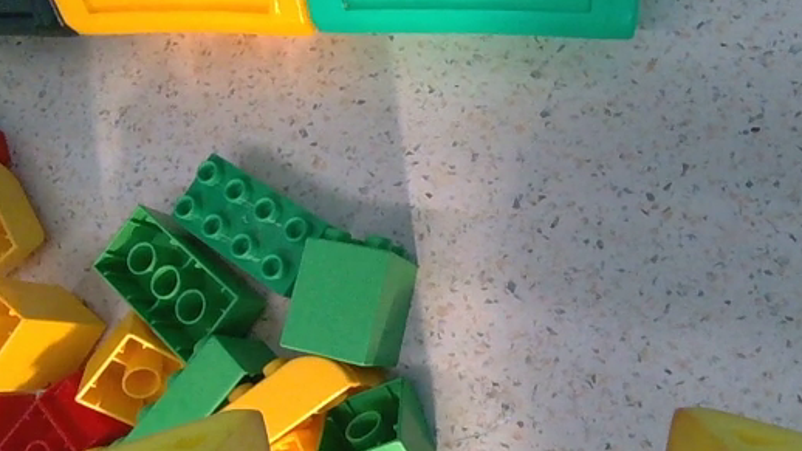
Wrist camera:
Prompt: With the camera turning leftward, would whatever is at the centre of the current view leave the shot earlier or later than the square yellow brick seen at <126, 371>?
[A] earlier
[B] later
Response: A

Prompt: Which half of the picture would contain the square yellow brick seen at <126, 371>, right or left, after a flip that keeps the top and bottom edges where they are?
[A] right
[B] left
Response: A

